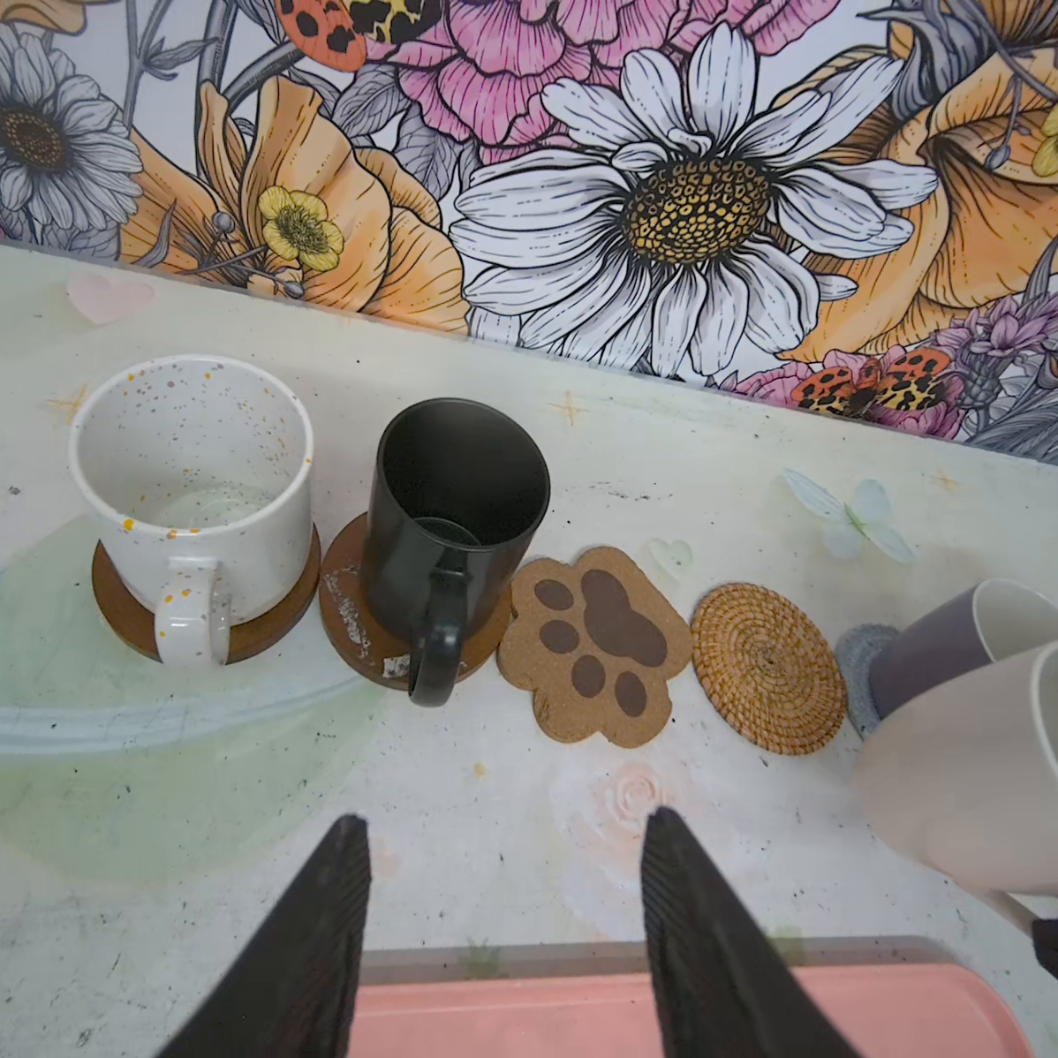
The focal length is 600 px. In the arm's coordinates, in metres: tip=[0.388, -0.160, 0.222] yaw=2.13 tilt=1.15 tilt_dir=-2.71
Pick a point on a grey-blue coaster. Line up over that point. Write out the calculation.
Grey-blue coaster: at (863, 642)
Spot straight below the gripper: (372, 956)
Gap right in the image ≈ 0.315 m
Gap up in the image ≈ 0.168 m
Image right, in the arm's axes = (cos(yaw), sin(yaw)) = (cos(2.13), sin(2.13)) = (-0.531, 0.848)
Image up, in the arm's axes = (-sin(yaw), cos(yaw)) = (-0.848, -0.531)
Move = gap right · image right + gap up · image up = 0.315 · (-0.531, 0.848) + 0.168 · (-0.848, -0.531) = (-0.310, 0.178) m
Target = tip + move = (0.388, -0.160) + (-0.310, 0.178) = (0.078, 0.018) m
Distance to move = √((-0.310)² + 0.178²) = 0.357 m
Lined up before the move (within 0.02 m)? 0.357 ≥ 0.02, so no
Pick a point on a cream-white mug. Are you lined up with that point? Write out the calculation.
Cream-white mug: at (192, 432)
Spot straight below the gripper: (372, 956)
Gap right in the image ≈ -0.117 m
Gap up in the image ≈ 0.190 m
Image right, in the arm's axes = (cos(yaw), sin(yaw)) = (cos(2.13), sin(2.13)) = (-0.531, 0.848)
Image up, in the arm's axes = (-sin(yaw), cos(yaw)) = (-0.848, -0.531)
Move = gap right · image right + gap up · image up = -0.117 · (-0.531, 0.848) + 0.190 · (-0.848, -0.531) = (-0.099, -0.200) m
Target = tip + move = (0.388, -0.160) + (-0.099, -0.200) = (0.289, -0.360) m
Distance to move = √((-0.099)² + (-0.200)²) = 0.223 m
Lined up (within 0.02 m)? 0.223 ≥ 0.02, so no
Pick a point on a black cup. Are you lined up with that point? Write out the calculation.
Black cup: at (457, 510)
Spot straight below the gripper: (372, 956)
Gap right in the image ≈ 0.018 m
Gap up in the image ≈ 0.195 m
Image right, in the arm's axes = (cos(yaw), sin(yaw)) = (cos(2.13), sin(2.13)) = (-0.531, 0.848)
Image up, in the arm's axes = (-sin(yaw), cos(yaw)) = (-0.848, -0.531)
Move = gap right · image right + gap up · image up = 0.018 · (-0.531, 0.848) + 0.195 · (-0.848, -0.531) = (-0.175, -0.088) m
Target = tip + move = (0.388, -0.160) + (-0.175, -0.088) = (0.213, -0.248) m
Distance to move = √((-0.175)² + (-0.088)²) = 0.196 m
Lined up (within 0.02 m)? 0.196 ≥ 0.02, so no
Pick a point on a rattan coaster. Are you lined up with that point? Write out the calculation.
Rattan coaster: at (769, 675)
Spot straight below the gripper: (372, 956)
Gap right in the image ≈ 0.231 m
Gap up in the image ≈ 0.137 m
Image right, in the arm's axes = (cos(yaw), sin(yaw)) = (cos(2.13), sin(2.13)) = (-0.531, 0.848)
Image up, in the arm's axes = (-sin(yaw), cos(yaw)) = (-0.848, -0.531)
Move = gap right · image right + gap up · image up = 0.231 · (-0.531, 0.848) + 0.137 · (-0.848, -0.531) = (-0.239, 0.123) m
Target = tip + move = (0.388, -0.160) + (-0.239, 0.123) = (0.149, -0.037) m
Distance to move = √((-0.239)² + 0.123²) = 0.269 m
Lined up (within 0.02 m)? 0.269 ≥ 0.02, so no
